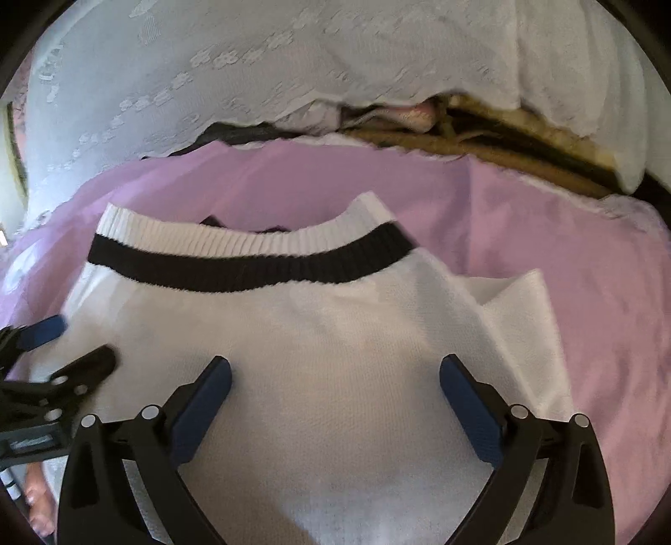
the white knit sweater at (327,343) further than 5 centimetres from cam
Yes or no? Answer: Yes
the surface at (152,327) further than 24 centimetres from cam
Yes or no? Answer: No
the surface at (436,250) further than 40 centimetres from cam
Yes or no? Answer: No
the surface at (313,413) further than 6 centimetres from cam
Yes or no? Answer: Yes
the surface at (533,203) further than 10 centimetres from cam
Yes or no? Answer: Yes
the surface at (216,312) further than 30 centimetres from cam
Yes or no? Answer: No
